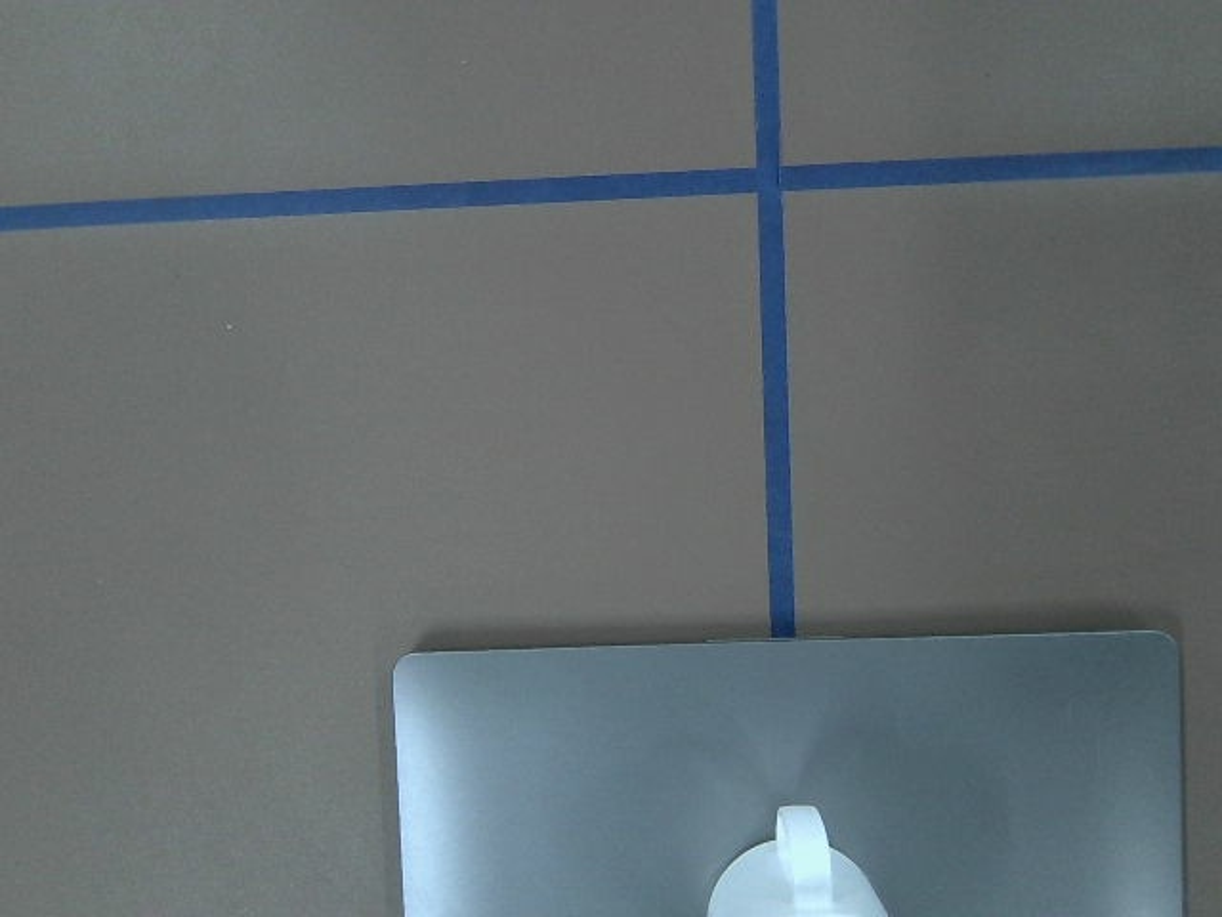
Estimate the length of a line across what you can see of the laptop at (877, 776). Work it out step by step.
Physical span ≈ 30.2 cm
Opposite edges: (397, 783), (1180, 773)
Span in pixels = sqrt((1180 - 397)^2 + (783 - 773)^2) = 783 px
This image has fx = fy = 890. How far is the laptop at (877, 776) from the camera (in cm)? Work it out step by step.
Distance from the camera = focal length * physical span / span in pixels = 890 * 30.2 / 783 = 34.3 cm
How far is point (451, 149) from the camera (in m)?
0.354
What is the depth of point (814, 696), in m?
0.344
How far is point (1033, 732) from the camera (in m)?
0.339
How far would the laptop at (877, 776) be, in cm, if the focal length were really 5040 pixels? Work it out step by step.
Distance from the camera = focal length * physical span / span in pixels = 5040 * 30.2 / 783 = 194.4 cm
